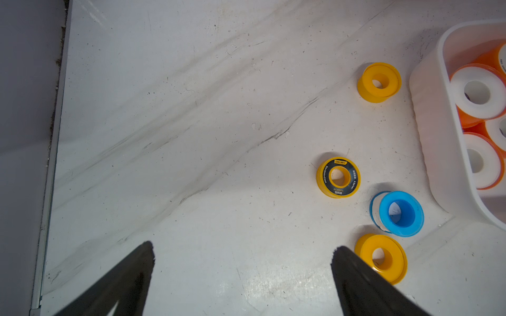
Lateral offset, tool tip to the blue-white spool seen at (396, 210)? Right by 20.8 cm.
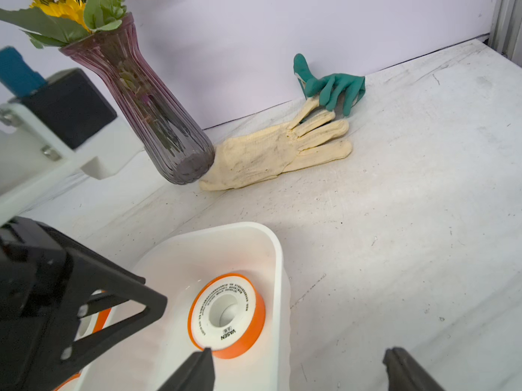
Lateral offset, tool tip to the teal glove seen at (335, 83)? Right by 6.2 cm.
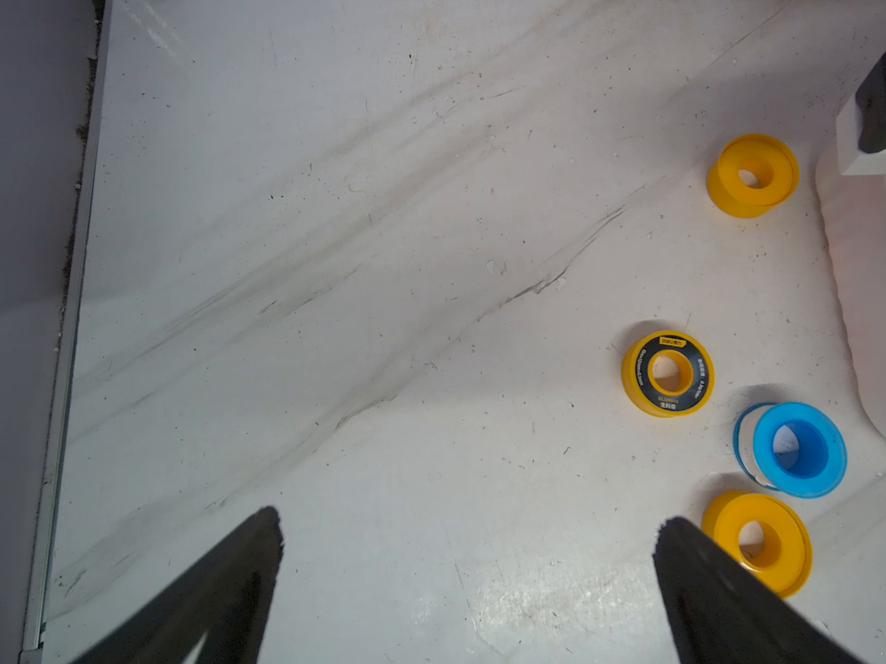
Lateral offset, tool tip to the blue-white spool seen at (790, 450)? Right by 20.7 cm.
